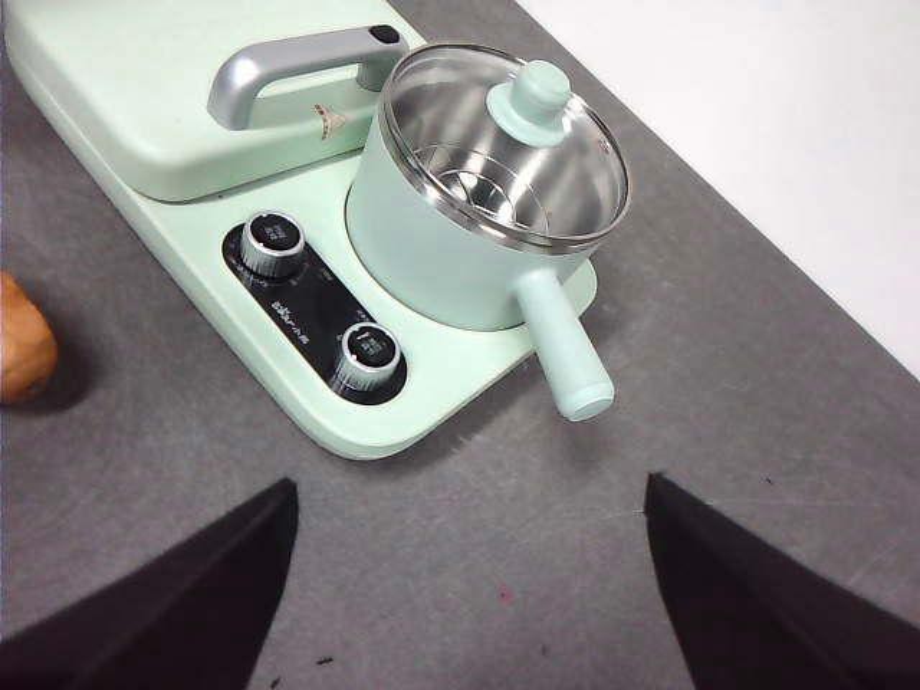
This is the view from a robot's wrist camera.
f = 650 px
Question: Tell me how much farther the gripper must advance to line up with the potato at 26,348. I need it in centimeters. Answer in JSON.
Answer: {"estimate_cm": 17.8}

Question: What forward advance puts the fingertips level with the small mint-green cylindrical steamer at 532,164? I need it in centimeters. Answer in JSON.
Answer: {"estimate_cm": 31.3}

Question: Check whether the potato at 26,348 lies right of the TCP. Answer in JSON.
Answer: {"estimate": false}

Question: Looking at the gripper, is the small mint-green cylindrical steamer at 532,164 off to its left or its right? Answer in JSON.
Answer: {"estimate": "right"}

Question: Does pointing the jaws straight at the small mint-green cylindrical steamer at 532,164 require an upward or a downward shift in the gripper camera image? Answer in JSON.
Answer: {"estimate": "up"}

